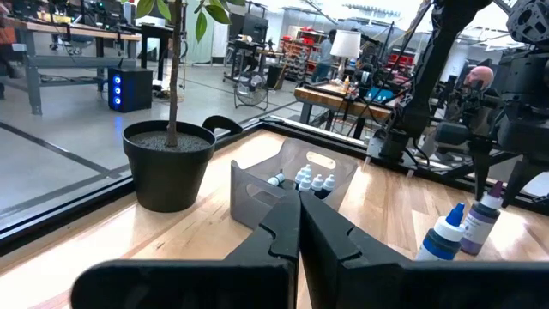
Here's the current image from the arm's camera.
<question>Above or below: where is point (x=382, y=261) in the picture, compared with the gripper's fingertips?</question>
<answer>In the picture, point (x=382, y=261) is below the gripper's fingertips.</answer>
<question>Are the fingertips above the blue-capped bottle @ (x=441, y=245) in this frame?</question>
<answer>Yes.</answer>
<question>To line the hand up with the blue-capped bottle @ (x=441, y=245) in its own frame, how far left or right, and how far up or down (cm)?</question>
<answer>To center the blue-capped bottle @ (x=441, y=245) on the tool axis, the gripper moves 17.1 cm to the right and 14.0 cm down.</answer>
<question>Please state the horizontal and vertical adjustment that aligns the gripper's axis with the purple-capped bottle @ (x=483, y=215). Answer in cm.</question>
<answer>The alignment correction needed for the purple-capped bottle @ (x=483, y=215) in gripper coordinates is 29.5 cm to the right and 16.4 cm down.</answer>
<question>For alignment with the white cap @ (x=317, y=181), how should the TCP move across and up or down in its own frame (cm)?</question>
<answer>To line the gripper up with the white cap @ (x=317, y=181) in its own frame, it should move 5.7 cm to the right and 14.2 cm down.</answer>
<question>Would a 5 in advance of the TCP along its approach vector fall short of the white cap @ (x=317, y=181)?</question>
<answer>Yes</answer>
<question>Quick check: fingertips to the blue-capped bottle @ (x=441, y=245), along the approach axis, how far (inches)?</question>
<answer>The approach-axis offset between the TCP and the blue-capped bottle @ (x=441, y=245) is 6.2 in.</answer>
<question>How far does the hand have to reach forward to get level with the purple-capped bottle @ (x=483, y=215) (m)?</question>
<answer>Projected onto the approach axis, the distance from the fingertips to the purple-capped bottle @ (x=483, y=215) comes to 0.259 m.</answer>
